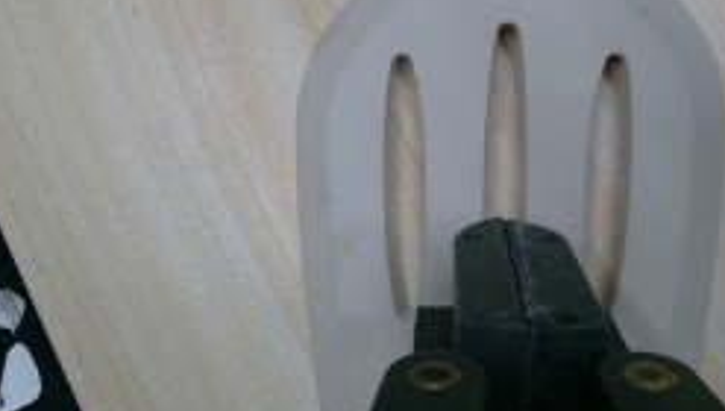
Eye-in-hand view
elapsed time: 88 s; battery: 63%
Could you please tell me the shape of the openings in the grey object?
They are long, narrow slots with rounded ends.
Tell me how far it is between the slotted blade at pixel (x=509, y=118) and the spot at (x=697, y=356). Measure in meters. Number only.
0.053
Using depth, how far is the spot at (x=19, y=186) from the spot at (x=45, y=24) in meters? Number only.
0.033
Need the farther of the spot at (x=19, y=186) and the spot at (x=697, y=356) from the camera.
spot at (x=19, y=186)
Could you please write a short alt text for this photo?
A black gripper in front of a grey slotted utensil head over a pale tabletop.
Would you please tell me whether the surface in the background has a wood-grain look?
Yes, the surface has a light wood-grain look.
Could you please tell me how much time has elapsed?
88 s
